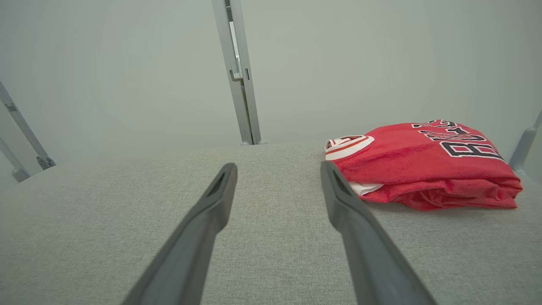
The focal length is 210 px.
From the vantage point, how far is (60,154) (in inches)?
36.96

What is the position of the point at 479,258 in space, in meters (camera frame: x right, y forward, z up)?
(0.209, 0.200, -0.108)

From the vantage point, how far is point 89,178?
0.42 meters

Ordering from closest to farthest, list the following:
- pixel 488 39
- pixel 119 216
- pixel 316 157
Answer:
pixel 119 216, pixel 316 157, pixel 488 39

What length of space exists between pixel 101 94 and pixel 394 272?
40.07 inches

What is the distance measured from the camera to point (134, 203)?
32.8 centimetres

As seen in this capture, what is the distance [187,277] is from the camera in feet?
0.19

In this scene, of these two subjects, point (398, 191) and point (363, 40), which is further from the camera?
point (363, 40)

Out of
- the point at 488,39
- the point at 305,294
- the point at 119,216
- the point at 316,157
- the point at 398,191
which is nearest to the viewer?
the point at 305,294

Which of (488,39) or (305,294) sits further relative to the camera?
(488,39)

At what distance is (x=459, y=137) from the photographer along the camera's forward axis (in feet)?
0.86

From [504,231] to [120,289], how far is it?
0.42 m

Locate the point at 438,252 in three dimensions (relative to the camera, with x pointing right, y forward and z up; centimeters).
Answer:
(17.1, 20.9, -10.5)

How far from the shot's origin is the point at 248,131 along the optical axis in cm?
79.6

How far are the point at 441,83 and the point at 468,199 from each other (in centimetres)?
55.8

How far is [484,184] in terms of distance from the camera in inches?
8.13

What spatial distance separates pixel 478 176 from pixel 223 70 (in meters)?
0.68

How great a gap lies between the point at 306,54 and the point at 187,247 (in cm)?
67.6

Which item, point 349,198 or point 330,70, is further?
point 330,70

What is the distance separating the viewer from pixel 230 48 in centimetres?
65.5

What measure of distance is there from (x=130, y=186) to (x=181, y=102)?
459 millimetres

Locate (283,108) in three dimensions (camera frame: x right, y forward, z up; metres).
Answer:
(0.040, 0.731, 0.151)

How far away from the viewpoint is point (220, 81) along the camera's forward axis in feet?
2.33
